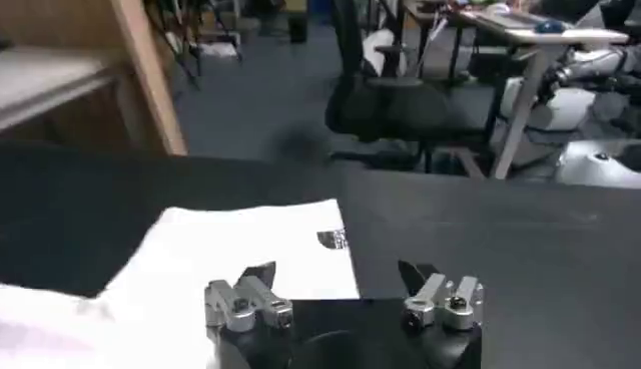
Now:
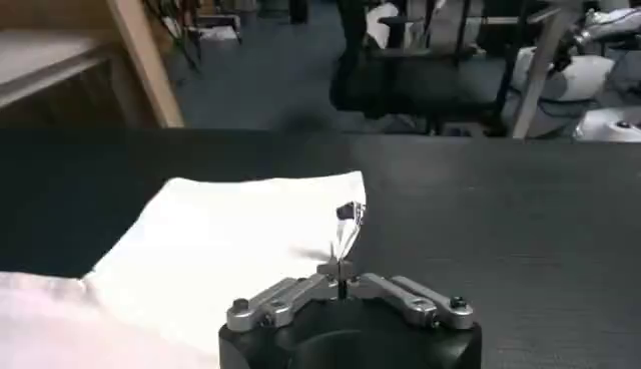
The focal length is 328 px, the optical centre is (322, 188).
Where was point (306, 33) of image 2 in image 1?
[305, 53]
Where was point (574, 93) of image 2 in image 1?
[558, 123]
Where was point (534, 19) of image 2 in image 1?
[518, 58]
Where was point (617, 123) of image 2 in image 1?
[596, 155]
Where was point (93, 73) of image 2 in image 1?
[101, 92]
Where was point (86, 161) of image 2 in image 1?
[103, 186]
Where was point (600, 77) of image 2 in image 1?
[583, 109]
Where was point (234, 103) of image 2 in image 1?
[232, 120]
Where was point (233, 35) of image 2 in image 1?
[234, 52]
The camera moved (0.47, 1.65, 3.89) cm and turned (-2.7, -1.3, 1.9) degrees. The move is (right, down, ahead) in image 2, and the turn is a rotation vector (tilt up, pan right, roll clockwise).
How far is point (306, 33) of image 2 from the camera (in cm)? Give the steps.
In image 1: (305, 53)
Lens distortion: small
Corrected for the turn = (305, 53) rotated by (2.7, 1.3, -1.9) degrees = (307, 35)
Parallax in y = 35 − 33 = 2 px, too small to triangulate
Depth by eye ≈ 424.3 cm
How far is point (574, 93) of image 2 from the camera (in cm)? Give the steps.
In image 1: (558, 123)
Lens distortion: small
Corrected for the turn = (558, 123) rotated by (2.7, 1.3, -1.9) degrees = (570, 97)
Parallax in x = 570 − 574 = -4 px, too small to triangulate
Depth by eye ≈ 212.6 cm
